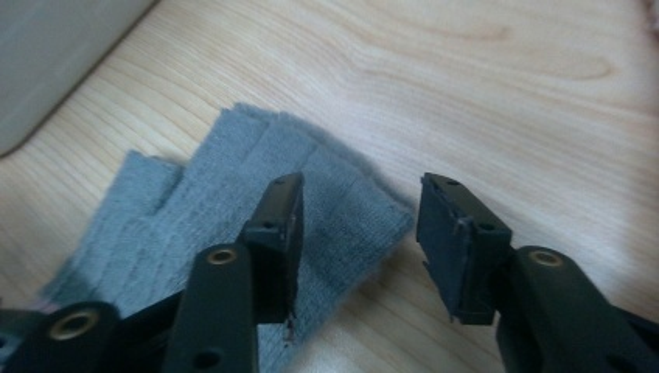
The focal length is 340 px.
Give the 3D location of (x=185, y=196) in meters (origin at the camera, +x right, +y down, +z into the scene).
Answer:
(-0.056, 0.004, 0.132)

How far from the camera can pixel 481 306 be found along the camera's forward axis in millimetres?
75

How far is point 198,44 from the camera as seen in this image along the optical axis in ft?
0.605

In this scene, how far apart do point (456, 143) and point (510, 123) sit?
0.023 m

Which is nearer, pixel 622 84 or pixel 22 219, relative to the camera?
pixel 622 84

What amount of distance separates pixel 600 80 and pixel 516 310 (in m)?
0.118

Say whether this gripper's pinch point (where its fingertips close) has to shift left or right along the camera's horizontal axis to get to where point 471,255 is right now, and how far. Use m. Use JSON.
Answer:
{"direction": "right", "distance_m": 0.021}

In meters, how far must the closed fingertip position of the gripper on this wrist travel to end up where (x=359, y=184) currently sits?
0.007

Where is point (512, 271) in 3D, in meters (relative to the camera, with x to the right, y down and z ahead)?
(0.037, 0.017, 0.068)

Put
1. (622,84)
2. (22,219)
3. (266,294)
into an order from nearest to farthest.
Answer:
(266,294) → (622,84) → (22,219)

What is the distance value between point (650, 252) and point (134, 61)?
24.7cm

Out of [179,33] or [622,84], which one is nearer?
[622,84]

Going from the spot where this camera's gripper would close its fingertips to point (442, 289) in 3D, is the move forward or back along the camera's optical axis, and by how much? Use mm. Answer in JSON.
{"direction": "back", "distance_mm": 28}

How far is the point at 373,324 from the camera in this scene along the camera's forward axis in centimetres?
11.9

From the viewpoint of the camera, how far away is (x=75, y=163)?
17.3 centimetres

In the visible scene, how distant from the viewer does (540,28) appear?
0.146m

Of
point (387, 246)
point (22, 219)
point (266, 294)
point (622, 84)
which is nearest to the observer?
point (266, 294)

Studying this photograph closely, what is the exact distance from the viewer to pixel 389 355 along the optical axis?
11.4 cm

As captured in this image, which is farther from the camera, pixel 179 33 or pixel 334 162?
pixel 179 33

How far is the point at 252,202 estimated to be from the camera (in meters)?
0.122

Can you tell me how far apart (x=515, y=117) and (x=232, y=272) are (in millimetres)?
125

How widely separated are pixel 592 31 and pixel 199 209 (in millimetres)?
175

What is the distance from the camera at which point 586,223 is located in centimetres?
11.6

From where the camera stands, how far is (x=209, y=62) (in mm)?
178

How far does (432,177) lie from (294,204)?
4.0 cm

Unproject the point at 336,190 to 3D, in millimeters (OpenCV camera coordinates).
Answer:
(3, 1, 113)

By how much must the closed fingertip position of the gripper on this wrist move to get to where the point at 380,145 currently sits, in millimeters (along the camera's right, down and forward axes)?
(13, -24, 29)
